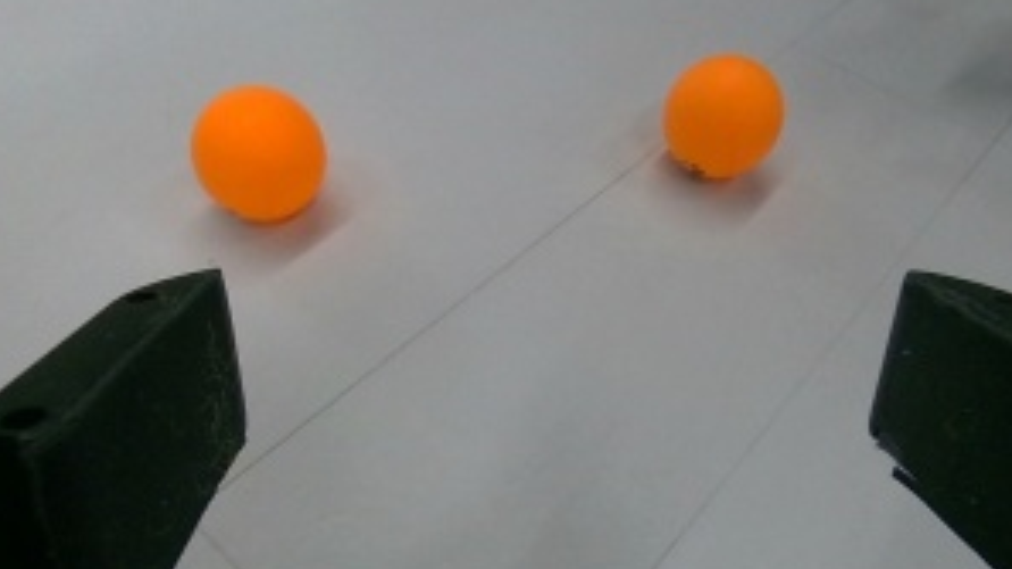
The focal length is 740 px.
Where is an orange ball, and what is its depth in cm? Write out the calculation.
Location: (257, 144)
Edges: (217, 195), (301, 110)
Apparent span = √((301 − 217)² + (195 − 110)²) = 120 px
Physical span ≈ 3.6 cm
Depth = focal length × physical span ÷ apparent span = 740 × 3.6 ÷ 120 = 22.2 cm
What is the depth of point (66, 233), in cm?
23.3
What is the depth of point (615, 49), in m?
0.311
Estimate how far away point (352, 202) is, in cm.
24.7
